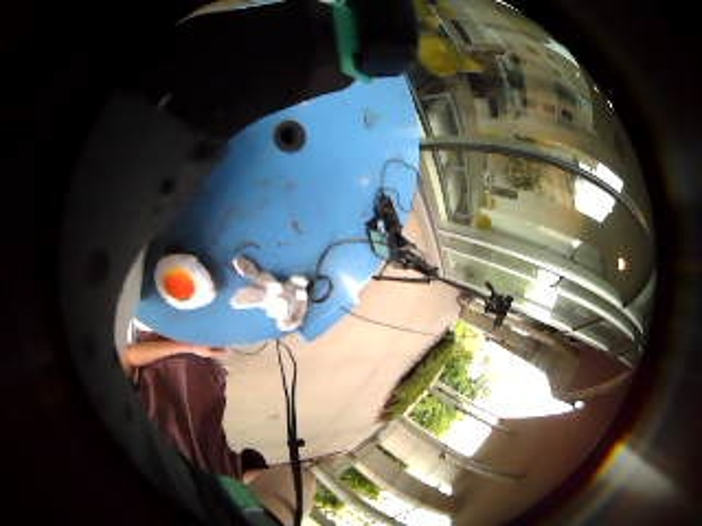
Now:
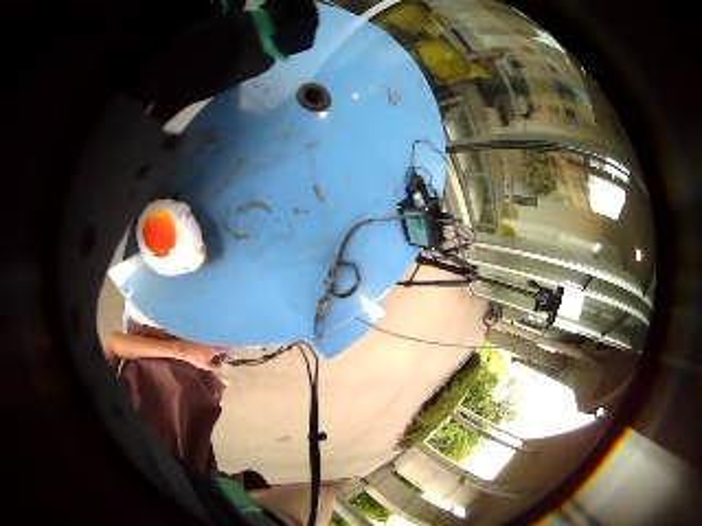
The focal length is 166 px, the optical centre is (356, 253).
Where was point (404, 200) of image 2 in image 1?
[372, 219]
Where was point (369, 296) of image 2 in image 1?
[342, 296]
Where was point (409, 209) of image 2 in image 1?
[374, 231]
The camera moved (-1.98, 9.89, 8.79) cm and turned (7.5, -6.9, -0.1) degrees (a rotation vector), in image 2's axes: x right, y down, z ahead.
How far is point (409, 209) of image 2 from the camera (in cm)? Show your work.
Match in image 1: (374, 231)
Lens distortion: small
Without the rotation = (374, 231) rotated by (-7.5, 6.9, 0.1) degrees = (394, 253)
Shift in y = 253 − 209 = 44 px
Pixels from centre = 253 − 253 = 0 px
Depth = (focal length × move down − pixels from centre × move ahead) ÷ shift = (166 × 9.89 − 0 × 8.79) ÷ 44 = (1641.74 − 0) ÷ 44 = 1641.74 ÷ 44 = 37.3 cm
